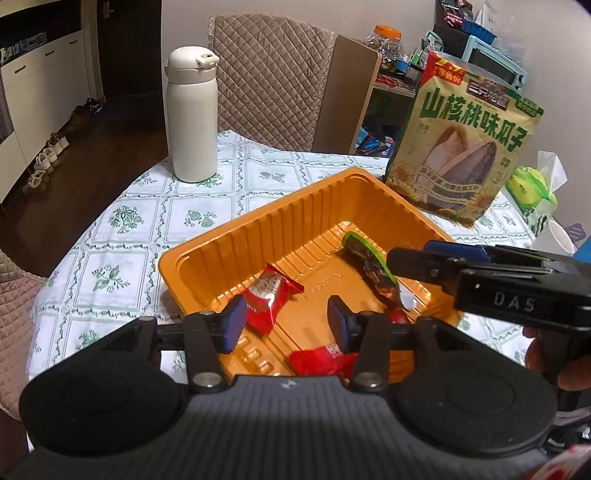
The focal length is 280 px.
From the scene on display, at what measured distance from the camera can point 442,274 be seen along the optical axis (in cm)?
14.3

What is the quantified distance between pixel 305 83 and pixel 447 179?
2.419 ft

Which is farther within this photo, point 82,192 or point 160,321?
point 82,192

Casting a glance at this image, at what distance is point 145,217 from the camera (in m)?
0.320

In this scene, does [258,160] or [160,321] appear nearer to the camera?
[160,321]

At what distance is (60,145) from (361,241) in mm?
2370

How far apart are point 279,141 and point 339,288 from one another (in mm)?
875

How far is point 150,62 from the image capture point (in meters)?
2.009

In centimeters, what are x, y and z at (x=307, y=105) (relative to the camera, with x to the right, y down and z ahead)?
(7.2, -48.6, 96.5)

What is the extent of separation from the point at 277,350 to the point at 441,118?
0.343 m

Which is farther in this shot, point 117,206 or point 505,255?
point 117,206

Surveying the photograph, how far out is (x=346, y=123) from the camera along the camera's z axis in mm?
979

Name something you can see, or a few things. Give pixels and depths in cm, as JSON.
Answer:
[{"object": "green packet", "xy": [369, 262], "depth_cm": 29.7}, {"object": "orange tray", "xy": [229, 240], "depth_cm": 24.9}, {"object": "sunflower seed bag", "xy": [465, 148], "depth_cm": 31.4}, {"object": "bench", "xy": [122, 222], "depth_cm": 31.0}, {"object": "white flask", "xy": [192, 118], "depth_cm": 31.1}]

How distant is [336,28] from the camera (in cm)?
90.6

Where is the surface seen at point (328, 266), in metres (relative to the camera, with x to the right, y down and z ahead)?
(0.047, 0.038, 0.315)

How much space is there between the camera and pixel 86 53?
166.1 centimetres

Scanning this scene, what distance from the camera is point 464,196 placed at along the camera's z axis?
374mm

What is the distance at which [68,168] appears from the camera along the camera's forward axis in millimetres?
1462
